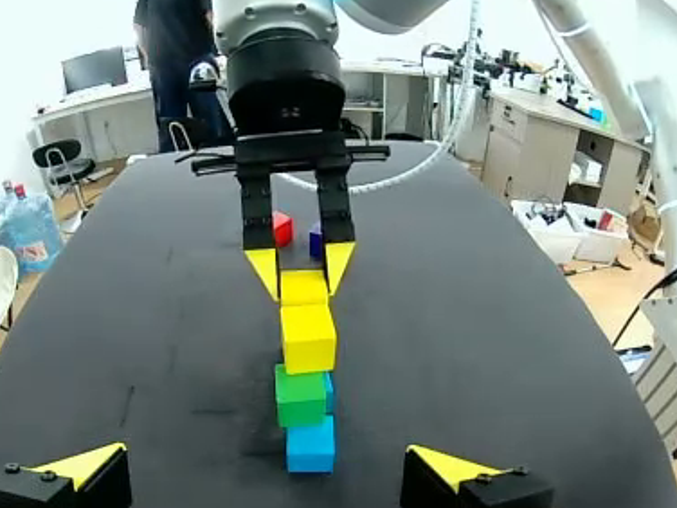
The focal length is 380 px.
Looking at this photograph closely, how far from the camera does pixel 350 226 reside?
0.26 m

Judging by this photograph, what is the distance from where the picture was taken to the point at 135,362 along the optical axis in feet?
0.96

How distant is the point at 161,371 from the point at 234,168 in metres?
0.18

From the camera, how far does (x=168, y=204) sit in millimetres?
551

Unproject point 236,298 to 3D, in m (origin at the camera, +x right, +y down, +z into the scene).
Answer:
(-0.103, 0.044, 0.375)

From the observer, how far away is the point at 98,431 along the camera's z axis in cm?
23.0

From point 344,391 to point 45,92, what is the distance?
332.9cm

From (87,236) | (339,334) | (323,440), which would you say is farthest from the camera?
(87,236)

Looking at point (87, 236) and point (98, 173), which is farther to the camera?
point (98, 173)

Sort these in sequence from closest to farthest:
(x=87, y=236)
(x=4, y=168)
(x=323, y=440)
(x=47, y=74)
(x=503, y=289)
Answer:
(x=323, y=440) < (x=503, y=289) < (x=87, y=236) < (x=4, y=168) < (x=47, y=74)

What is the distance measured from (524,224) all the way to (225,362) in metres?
1.87

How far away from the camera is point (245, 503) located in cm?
20.3

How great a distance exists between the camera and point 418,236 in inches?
19.37

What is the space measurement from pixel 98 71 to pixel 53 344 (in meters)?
3.17

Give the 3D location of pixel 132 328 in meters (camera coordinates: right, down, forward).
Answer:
(-0.201, 0.070, 0.327)

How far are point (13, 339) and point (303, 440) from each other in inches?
13.55

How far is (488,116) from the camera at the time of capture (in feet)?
6.87

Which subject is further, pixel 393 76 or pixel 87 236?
pixel 393 76

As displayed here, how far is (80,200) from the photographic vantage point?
6.615 feet

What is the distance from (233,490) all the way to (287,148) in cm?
23.6

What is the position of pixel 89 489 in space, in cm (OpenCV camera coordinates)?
(-5.5, 5.2, 5.9)

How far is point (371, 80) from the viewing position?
280.4 cm

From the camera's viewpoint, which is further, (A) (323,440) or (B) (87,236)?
(B) (87,236)
